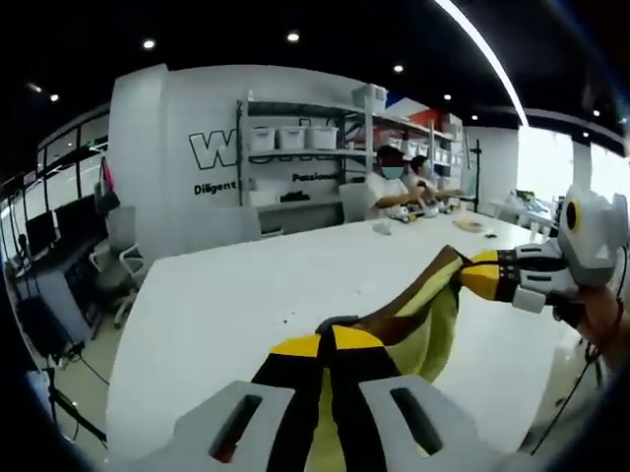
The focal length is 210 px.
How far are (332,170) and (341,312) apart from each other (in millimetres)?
2775

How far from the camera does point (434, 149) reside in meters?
3.170

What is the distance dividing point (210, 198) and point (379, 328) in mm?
2597

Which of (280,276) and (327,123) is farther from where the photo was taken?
(327,123)

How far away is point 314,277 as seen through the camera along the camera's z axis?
668mm

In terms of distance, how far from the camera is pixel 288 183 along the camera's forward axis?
2.739m

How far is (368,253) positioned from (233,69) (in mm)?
2765

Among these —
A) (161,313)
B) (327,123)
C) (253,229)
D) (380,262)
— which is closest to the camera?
(161,313)

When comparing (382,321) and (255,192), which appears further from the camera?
(255,192)

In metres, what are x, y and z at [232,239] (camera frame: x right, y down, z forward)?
(-0.478, 0.019, 1.078)

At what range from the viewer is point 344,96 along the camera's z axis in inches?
107.82

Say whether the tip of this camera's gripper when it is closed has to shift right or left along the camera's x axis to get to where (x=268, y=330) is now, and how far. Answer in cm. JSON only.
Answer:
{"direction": "left", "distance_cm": 11.7}

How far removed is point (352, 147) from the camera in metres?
2.495

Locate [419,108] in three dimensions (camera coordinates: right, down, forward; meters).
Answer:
(2.158, -2.755, 3.527)

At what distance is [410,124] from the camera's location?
2696 millimetres

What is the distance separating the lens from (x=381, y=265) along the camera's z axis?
726 millimetres

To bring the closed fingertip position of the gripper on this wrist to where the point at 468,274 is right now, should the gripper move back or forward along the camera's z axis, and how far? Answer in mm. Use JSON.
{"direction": "forward", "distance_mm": 21}

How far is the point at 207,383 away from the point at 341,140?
10.378 feet

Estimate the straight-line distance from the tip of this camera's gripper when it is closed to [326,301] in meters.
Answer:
0.440

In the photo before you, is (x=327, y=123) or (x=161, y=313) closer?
(x=161, y=313)

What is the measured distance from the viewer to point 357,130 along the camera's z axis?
2.976 m

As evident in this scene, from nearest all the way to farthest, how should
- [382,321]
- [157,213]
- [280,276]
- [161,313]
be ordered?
1. [382,321]
2. [161,313]
3. [280,276]
4. [157,213]

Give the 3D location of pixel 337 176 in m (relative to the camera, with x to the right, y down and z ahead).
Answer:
(0.260, -0.902, 3.077)

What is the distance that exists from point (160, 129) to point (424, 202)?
277.0cm

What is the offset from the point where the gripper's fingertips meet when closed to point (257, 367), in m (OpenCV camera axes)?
(-0.119, 0.205, 0.210)

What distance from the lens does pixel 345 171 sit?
3.016 metres

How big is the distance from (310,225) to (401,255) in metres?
2.072
